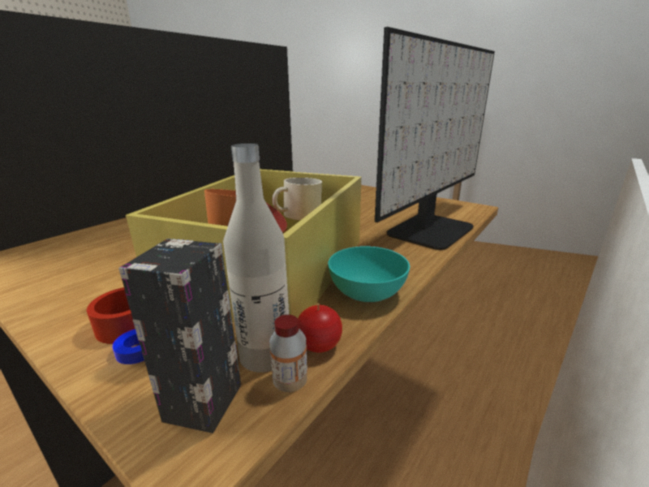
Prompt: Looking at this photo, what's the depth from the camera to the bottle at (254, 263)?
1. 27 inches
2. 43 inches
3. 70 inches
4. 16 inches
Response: 4

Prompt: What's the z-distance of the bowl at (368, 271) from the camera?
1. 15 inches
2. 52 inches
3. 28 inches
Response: 3

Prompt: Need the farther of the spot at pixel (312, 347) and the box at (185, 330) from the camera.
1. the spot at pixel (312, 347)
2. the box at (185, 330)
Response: 1

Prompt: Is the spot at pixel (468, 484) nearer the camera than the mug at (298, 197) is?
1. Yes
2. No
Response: 2

